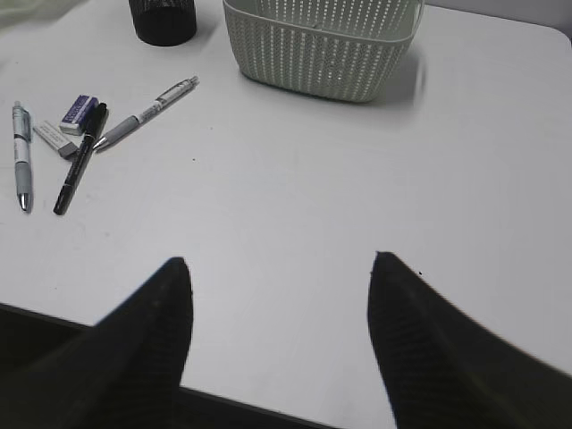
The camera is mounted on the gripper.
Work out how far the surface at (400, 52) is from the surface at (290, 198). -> 0.183 metres
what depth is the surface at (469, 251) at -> 0.385 metres
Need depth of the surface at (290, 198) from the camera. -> 0.409 metres
